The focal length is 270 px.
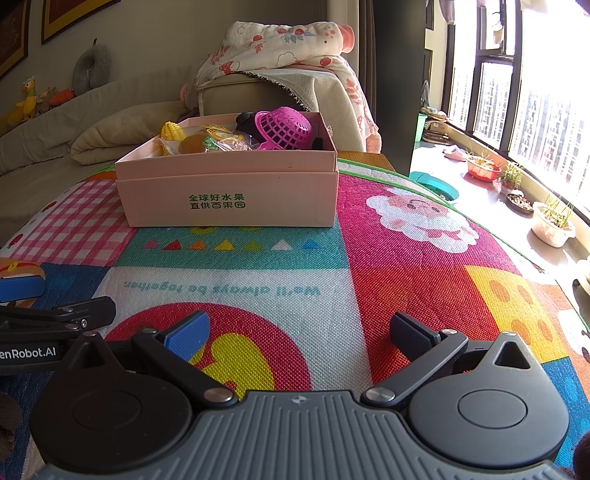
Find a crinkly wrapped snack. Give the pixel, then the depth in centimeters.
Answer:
[218, 142], 24.5 centimeters

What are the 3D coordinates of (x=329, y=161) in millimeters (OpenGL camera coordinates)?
(23, 68, -205)

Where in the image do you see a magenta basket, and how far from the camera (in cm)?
[284,127], 28.8 cm

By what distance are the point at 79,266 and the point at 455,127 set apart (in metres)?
3.63

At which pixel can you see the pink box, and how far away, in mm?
[232, 196], 220 mm

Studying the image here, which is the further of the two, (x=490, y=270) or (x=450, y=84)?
(x=450, y=84)

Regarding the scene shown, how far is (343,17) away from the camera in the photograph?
1.898ft

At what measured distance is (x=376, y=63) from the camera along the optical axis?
2.473 ft

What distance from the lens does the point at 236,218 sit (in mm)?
233

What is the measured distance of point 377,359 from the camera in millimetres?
136

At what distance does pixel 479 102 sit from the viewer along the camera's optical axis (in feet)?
7.33

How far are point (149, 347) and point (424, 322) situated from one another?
15.0 centimetres

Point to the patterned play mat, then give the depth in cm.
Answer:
(406, 266), 19.7 cm

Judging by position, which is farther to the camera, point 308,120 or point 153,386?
point 308,120

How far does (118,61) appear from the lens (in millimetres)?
941

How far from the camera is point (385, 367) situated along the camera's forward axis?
13.2 cm

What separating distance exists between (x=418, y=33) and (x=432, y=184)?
0.85 m

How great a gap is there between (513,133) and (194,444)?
2.90m

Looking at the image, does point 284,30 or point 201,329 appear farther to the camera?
point 284,30

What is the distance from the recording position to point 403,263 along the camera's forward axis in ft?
0.66

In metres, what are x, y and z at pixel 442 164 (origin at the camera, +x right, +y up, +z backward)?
(1.242, 0.732, -2.079)
